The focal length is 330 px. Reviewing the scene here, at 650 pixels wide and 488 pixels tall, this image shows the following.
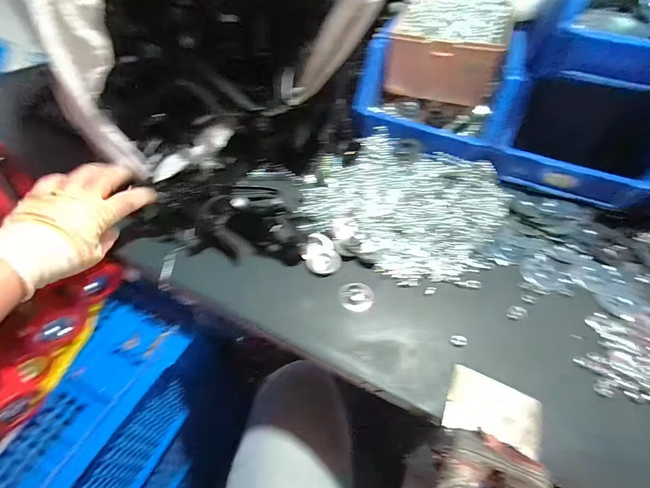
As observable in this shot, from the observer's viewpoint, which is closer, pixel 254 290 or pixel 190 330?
pixel 254 290

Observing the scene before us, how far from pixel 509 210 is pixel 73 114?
1.812 feet

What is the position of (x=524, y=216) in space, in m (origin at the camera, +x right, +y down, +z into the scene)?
(0.277, -0.039, 0.451)

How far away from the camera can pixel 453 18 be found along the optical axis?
0.508 meters

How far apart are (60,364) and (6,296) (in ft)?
0.554

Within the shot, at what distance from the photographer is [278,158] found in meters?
0.500

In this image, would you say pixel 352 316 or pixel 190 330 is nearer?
pixel 352 316

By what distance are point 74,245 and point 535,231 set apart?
53.7cm

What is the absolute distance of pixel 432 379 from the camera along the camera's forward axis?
1.013 feet

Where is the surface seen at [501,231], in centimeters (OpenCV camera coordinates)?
(23.7, -1.7, 43.7)

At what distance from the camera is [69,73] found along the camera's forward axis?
0.332 m

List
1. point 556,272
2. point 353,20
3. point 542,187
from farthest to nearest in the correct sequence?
1. point 542,187
2. point 556,272
3. point 353,20

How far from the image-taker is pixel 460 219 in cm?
43.3

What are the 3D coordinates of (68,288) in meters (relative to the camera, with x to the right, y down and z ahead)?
(-0.293, 0.050, 0.371)

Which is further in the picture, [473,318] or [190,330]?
[190,330]

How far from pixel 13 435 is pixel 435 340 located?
44.6 cm

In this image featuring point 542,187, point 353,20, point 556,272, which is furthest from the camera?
point 542,187

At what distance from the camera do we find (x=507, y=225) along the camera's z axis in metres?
0.445

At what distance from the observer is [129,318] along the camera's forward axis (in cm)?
42.4

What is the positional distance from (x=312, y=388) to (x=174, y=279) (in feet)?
0.875

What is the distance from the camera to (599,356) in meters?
0.330

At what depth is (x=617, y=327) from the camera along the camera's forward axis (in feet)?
1.152

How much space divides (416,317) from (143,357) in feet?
1.050
